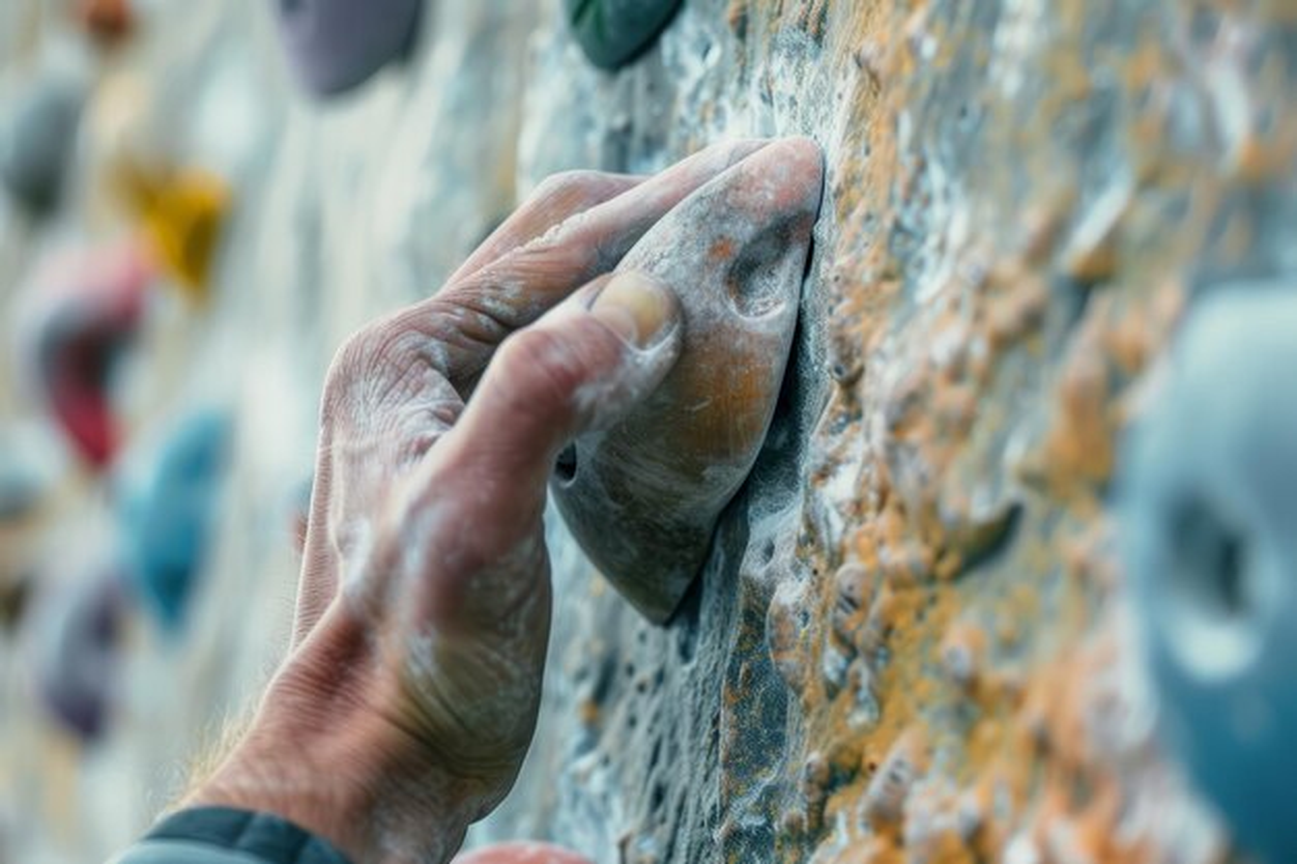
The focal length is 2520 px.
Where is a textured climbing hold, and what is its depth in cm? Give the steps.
Position in the image: (711, 380)
Edges: (624, 591), (790, 139)
Size in the image = √((790 − 624)² + (591 − 139)²) = 482 px
Actual size ≈ 11.7 cm
Depth = focal length × actual size / size in the image = 2520 × 11.7 / 482 = 61.2 cm
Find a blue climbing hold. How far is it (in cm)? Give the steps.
Position in the image: (175, 512)
Edges: (152, 612), (197, 413)
Size in the image = √((197 − 152)² + (612 − 413)²) = 204 px
Actual size ≈ 10.7 cm
Depth = focal length × actual size / size in the image = 2520 × 10.7 / 204 = 132.2 cm
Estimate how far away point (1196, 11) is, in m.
0.463
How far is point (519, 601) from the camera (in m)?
0.552
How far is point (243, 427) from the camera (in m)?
1.296
